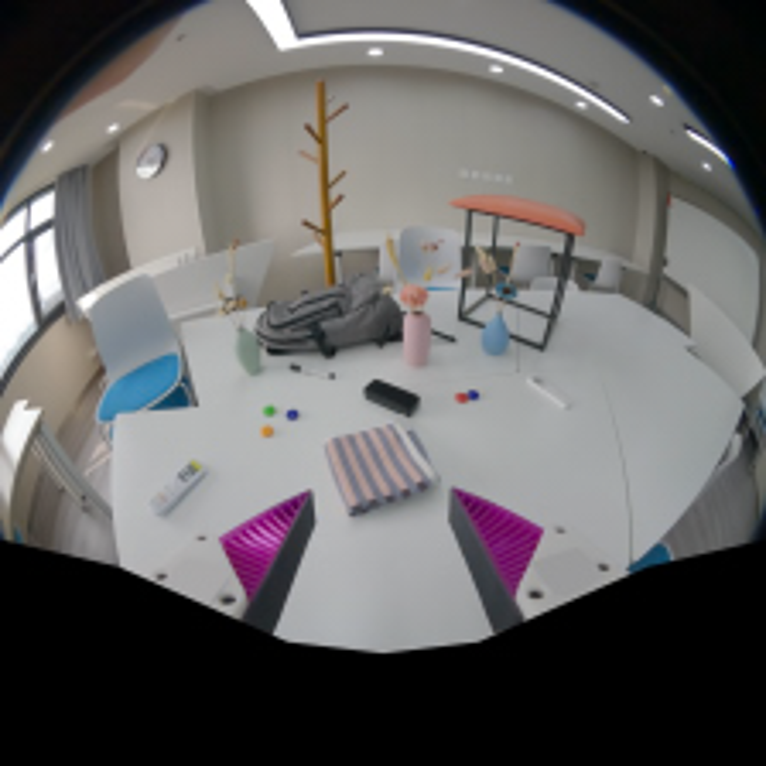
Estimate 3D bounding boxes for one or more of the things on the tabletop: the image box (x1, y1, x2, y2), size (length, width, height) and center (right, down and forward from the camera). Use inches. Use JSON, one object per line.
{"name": "white remote control", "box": [150, 462, 205, 516], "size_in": [6.1, 2.0, 1.1], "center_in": [-16.8, 8.9, 19.1]}

